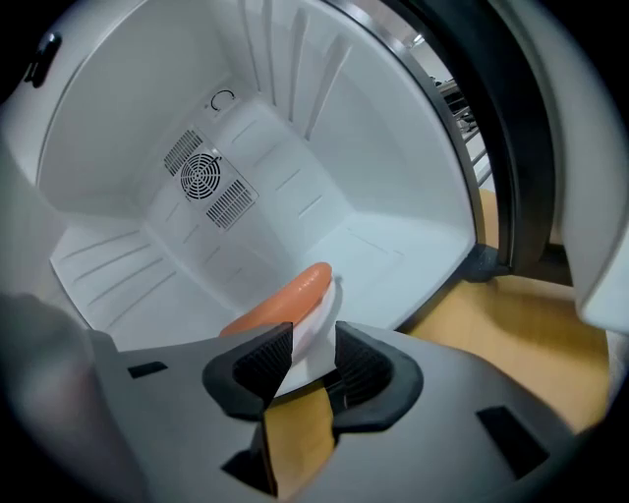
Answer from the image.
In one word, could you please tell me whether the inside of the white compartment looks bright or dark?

Bright

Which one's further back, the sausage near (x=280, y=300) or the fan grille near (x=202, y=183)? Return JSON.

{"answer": "fan grille"}

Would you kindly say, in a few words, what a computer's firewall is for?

Blocking unwanted network traffic

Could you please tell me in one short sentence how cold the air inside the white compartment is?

I'm afraid the photo can't show the air temperature.

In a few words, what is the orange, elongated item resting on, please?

A white plate

